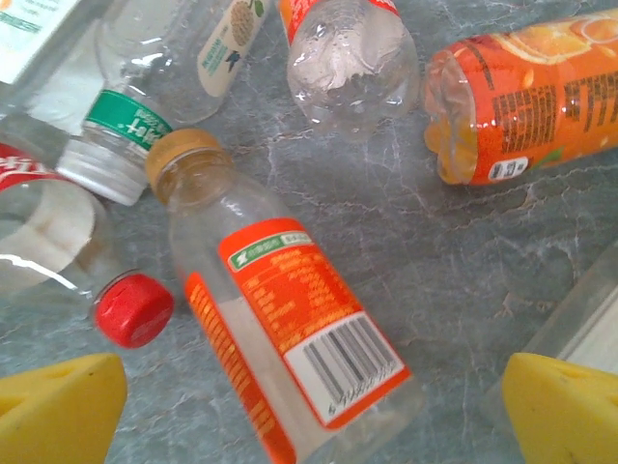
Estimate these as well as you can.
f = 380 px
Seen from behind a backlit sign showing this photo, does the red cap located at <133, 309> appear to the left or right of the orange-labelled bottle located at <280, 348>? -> right
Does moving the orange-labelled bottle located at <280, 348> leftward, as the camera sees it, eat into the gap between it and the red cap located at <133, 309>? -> yes
